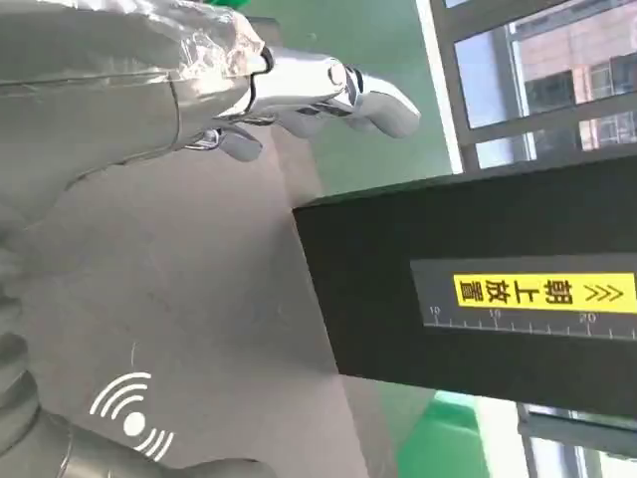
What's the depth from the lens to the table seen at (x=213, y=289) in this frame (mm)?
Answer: 255
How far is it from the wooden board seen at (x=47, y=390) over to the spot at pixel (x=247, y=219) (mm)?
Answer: can't see any wooden board
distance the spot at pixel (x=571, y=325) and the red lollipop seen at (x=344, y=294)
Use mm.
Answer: no red lollipop visible
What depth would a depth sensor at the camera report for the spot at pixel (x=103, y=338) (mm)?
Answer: 203
